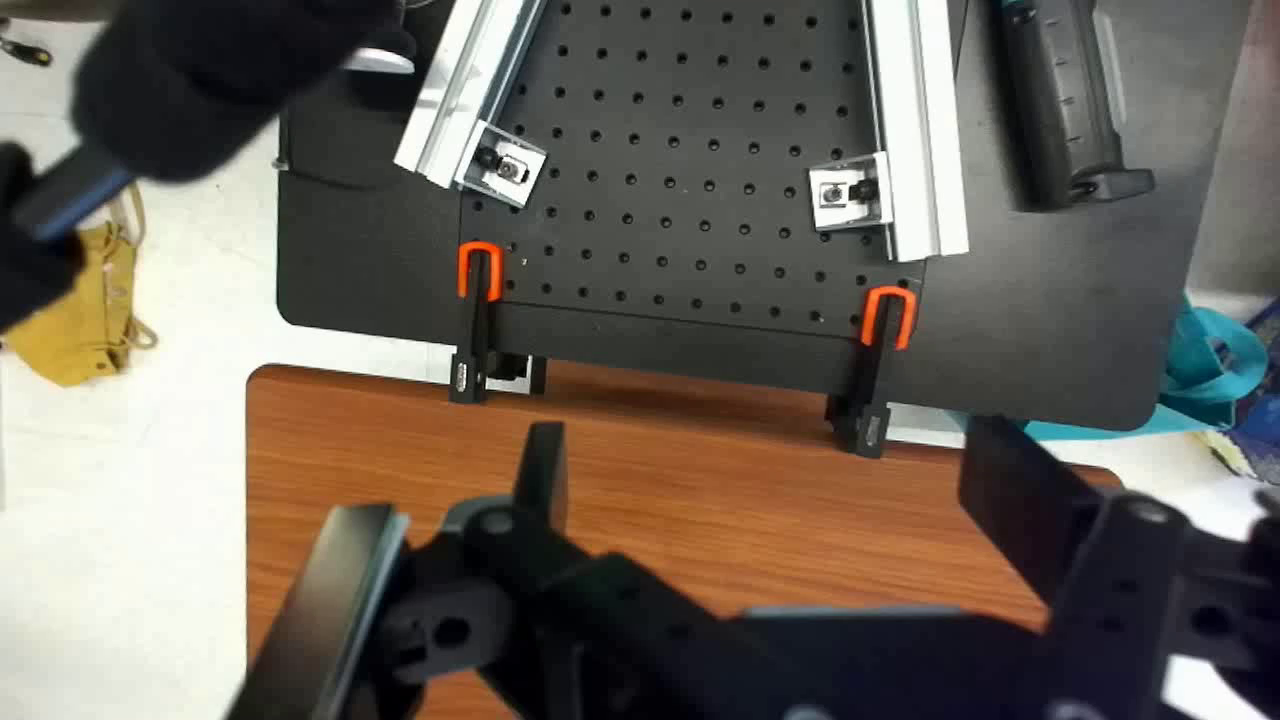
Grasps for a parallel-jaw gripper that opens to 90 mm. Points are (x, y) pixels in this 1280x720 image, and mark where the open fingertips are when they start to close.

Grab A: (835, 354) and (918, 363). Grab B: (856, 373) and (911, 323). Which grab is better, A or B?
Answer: A

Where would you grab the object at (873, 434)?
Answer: [[844, 368], [903, 376]]

